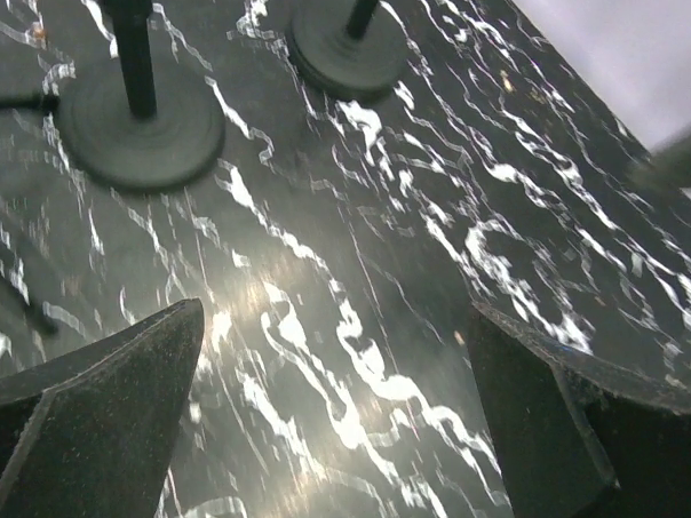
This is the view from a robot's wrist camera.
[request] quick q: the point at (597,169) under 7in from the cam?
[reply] No.
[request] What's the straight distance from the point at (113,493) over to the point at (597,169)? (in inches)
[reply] Around 19.3in.
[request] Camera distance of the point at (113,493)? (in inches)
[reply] Around 3.6in.
